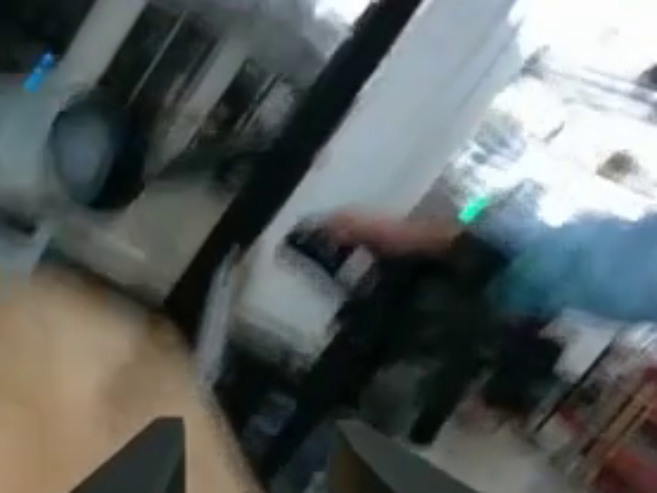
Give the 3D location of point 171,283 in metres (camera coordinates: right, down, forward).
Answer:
(-0.165, 0.038, 0.795)

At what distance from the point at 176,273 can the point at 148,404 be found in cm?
23.3

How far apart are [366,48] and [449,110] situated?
186.7 cm

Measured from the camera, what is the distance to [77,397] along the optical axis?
0.510m

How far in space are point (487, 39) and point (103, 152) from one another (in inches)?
83.19

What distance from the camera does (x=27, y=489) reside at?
39.3 cm

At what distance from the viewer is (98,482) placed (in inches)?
3.09

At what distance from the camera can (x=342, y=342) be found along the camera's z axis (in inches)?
37.59

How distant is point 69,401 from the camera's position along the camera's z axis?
499 mm

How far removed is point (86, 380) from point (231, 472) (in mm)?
135

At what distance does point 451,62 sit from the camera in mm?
2534

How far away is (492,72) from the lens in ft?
8.555

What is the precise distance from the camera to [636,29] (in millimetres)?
3372

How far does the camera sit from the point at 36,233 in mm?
653

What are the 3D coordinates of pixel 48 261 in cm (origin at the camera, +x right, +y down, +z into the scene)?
(-25.7, 1.3, 67.9)

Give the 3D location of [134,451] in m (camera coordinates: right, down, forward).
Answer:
(-0.024, 0.025, 0.090)
